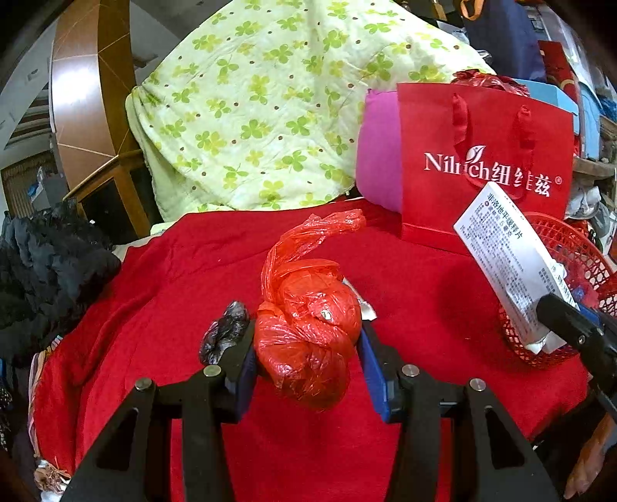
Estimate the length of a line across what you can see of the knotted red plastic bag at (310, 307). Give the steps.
True size ≈ 5.0 cm
Opposite edges: (260, 304), (360, 311)
Size in pixels = sqrt((360 - 260)^2 + (311 - 304)^2) = 100 px
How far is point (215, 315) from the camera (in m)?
0.428
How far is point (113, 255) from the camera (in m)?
0.611
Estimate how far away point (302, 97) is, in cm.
81.9
